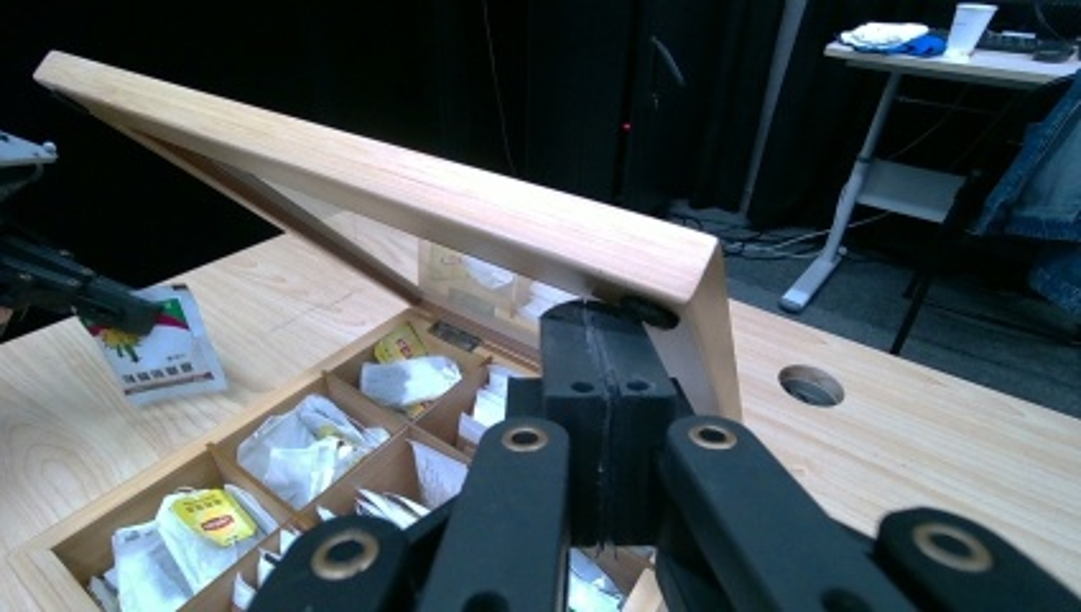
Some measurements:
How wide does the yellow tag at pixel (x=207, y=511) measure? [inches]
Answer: 0.8 inches
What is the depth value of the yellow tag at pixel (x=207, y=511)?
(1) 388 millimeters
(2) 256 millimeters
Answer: 2
